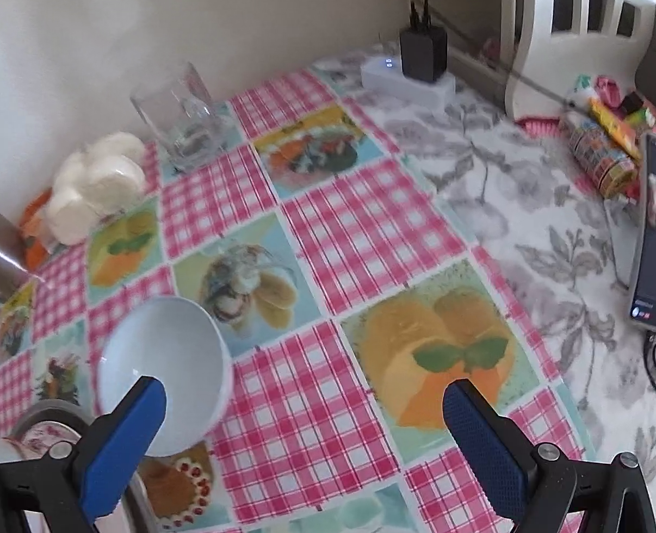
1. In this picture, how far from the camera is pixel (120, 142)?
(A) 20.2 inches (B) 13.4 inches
B
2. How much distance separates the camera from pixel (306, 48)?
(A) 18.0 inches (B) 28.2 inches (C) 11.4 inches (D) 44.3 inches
A
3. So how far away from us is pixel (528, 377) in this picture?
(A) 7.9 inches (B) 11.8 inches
A
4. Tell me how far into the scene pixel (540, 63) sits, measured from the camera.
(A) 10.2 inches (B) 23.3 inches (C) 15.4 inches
A
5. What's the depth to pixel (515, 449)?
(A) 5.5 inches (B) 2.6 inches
B
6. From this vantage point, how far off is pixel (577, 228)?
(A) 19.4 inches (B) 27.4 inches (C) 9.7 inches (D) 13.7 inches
C
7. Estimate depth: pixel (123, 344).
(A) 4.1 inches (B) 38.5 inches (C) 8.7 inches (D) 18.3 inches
C
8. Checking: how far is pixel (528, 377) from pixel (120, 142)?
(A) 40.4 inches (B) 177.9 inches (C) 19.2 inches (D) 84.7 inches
C
